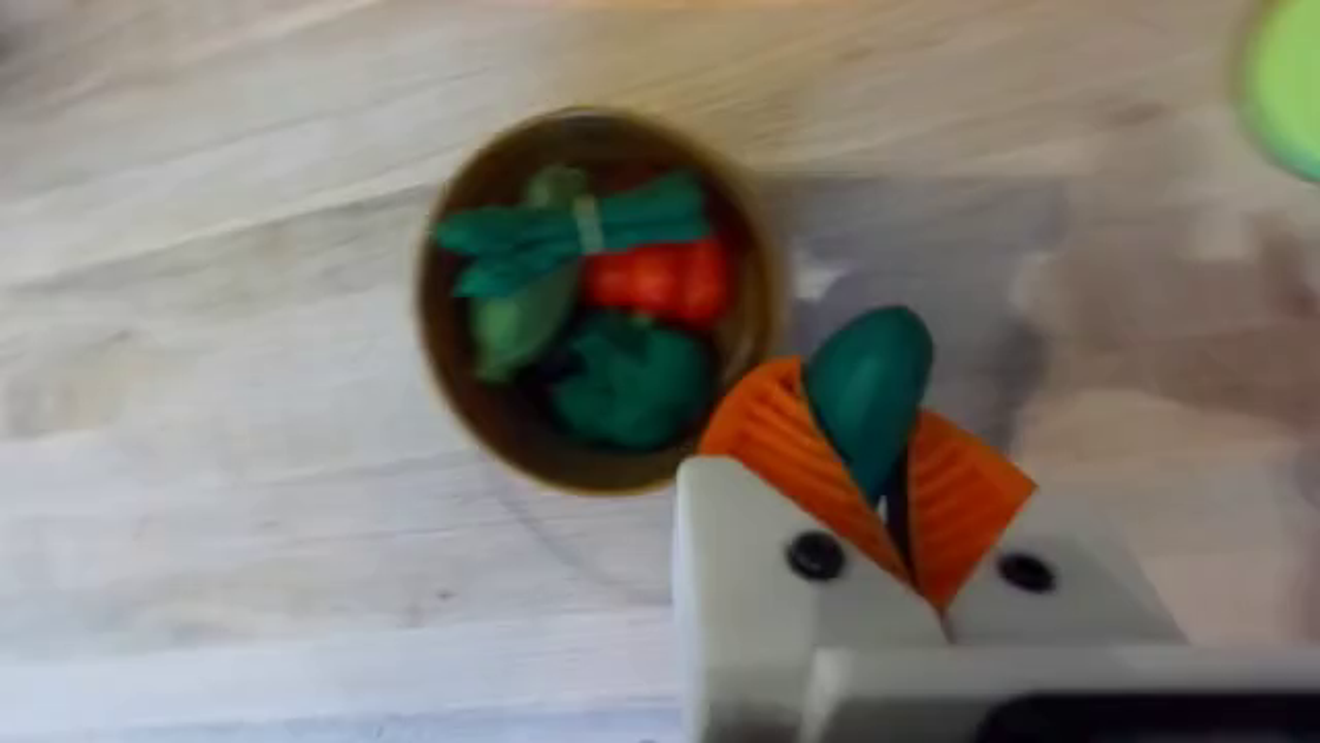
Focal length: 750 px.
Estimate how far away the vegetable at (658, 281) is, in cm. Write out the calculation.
Physical size ≈ 5.9 cm
Edges: (584, 281), (729, 281)
Size in pixels = 729 − 584 = 145 px
Depth = focal length × physical size / size in pixels = 750 × 5.9 / 145 = 30.5 cm
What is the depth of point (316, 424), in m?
0.406
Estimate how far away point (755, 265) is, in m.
0.307
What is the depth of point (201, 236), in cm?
40.8
